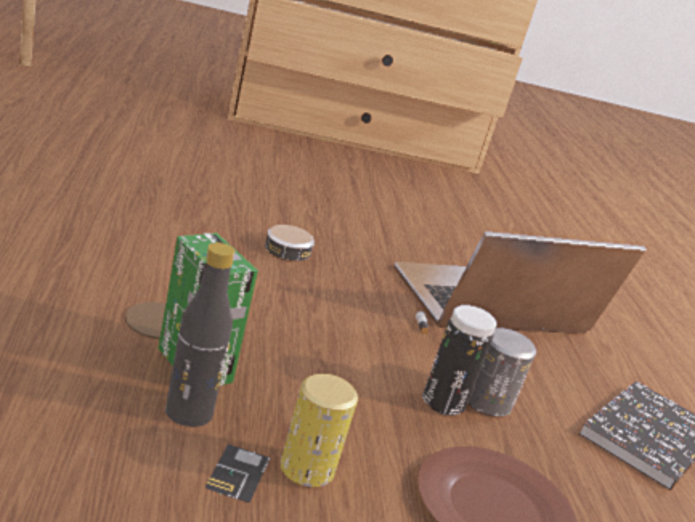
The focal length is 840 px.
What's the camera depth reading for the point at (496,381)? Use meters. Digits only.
1.181

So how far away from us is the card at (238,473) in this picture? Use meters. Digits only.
0.966

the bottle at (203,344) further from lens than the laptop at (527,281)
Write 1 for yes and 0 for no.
0

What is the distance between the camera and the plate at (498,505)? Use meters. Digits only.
1.027

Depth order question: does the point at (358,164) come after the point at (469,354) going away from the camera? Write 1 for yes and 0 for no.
1

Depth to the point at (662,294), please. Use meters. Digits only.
1.800

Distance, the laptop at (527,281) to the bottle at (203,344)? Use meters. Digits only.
0.632

